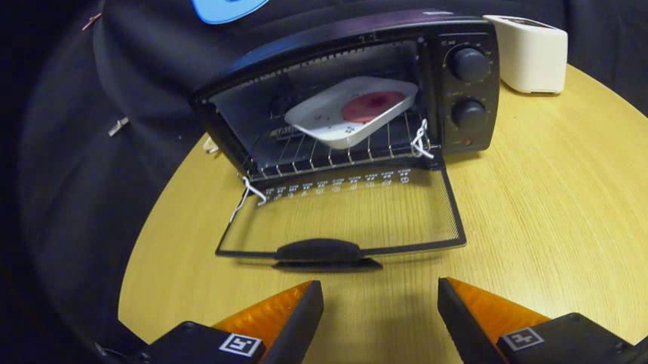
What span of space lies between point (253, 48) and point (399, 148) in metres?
0.693

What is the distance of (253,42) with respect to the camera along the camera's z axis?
647 mm

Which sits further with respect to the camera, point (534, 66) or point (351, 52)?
point (534, 66)

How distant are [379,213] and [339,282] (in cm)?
9.9

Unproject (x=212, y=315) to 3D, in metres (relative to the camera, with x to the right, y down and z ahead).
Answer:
(-0.160, 0.193, 0.254)

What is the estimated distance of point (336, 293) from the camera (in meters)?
0.226

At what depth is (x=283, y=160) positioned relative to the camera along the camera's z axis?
317 millimetres

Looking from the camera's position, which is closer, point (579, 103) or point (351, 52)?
point (351, 52)

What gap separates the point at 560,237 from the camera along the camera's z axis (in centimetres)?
15.5

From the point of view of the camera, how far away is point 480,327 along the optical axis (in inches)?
2.75

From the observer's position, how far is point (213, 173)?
49.6 centimetres

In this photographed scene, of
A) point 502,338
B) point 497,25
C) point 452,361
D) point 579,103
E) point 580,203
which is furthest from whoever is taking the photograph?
point 497,25

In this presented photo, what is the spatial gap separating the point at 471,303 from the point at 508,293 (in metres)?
0.114

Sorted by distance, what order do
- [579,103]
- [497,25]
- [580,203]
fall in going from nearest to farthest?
1. [580,203]
2. [579,103]
3. [497,25]

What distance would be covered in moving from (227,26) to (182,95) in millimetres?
323

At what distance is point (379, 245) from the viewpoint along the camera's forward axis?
245mm

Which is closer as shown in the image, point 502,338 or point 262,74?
point 502,338

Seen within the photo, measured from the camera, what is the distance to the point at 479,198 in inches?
9.23

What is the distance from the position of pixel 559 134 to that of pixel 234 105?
1.530 ft

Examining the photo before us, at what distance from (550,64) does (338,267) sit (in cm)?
50.0

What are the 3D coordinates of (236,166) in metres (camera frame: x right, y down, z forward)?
(-0.120, -0.024, 0.322)

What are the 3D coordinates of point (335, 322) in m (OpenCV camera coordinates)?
(0.003, 0.154, 0.203)

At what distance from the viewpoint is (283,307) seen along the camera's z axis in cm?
11.5
